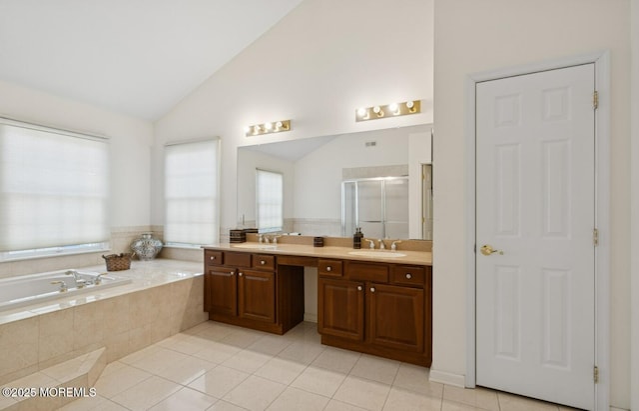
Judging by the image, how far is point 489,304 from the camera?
83.2 inches

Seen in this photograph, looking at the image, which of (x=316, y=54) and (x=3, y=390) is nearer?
(x=3, y=390)

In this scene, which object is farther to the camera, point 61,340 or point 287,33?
point 287,33

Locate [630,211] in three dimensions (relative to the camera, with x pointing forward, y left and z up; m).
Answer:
(1.79, -1.85, -0.04)

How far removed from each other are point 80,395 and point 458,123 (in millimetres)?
3227

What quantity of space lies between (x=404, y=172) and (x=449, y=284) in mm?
1143

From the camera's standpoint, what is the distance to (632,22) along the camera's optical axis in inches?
70.0

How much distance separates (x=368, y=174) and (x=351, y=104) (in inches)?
30.7

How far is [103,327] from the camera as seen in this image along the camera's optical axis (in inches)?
98.0

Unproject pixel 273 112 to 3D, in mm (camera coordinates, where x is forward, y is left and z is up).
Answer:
(3689, 568, 1136)

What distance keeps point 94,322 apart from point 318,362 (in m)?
1.84

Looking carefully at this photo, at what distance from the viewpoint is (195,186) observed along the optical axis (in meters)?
4.22

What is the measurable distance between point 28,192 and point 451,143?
4249mm

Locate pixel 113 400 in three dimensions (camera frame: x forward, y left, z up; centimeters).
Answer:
(200, 137, -129)

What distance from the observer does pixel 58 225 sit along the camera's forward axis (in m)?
3.51

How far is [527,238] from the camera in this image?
2.03 m

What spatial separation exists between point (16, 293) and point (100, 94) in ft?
7.85

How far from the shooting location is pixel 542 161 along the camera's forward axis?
199cm

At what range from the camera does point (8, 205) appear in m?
3.12

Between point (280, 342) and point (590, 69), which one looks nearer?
point (590, 69)

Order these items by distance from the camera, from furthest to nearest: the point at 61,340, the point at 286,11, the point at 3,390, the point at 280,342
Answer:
the point at 286,11 > the point at 280,342 > the point at 61,340 > the point at 3,390

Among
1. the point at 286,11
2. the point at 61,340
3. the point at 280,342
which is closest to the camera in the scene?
the point at 61,340

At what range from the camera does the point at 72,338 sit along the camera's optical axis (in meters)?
2.29
